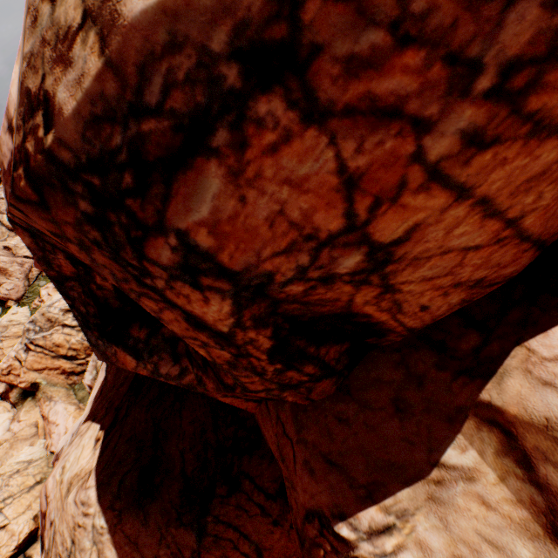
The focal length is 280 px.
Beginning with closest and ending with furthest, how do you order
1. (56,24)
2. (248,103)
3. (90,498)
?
1. (248,103)
2. (56,24)
3. (90,498)

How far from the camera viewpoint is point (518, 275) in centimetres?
376

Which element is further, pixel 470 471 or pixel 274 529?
pixel 274 529

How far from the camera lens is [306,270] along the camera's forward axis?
3.18 meters

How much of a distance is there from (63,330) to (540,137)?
40.3 m

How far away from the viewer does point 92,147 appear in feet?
9.23

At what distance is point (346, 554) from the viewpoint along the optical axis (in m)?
4.30

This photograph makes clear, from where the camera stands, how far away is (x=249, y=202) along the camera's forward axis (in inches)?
111

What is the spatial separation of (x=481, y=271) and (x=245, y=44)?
3630 millimetres

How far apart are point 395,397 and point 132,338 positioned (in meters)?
6.01

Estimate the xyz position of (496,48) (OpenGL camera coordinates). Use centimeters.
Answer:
(164, 174, -211)

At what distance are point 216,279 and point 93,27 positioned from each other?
255 centimetres

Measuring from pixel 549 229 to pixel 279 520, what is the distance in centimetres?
849

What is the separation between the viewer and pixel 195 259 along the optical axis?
324 centimetres

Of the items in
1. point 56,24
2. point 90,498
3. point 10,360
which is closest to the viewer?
point 56,24

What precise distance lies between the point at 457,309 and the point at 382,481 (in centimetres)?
285

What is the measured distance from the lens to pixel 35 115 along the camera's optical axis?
10.1 feet

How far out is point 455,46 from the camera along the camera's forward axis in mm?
2139

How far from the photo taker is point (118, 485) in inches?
373

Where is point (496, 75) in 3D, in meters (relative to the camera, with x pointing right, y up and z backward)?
(1.69, 1.59, -2.17)

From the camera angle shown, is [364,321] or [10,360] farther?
[10,360]

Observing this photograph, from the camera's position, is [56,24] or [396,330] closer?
[56,24]

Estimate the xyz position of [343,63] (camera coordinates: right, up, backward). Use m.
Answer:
(0.51, 1.73, -2.23)
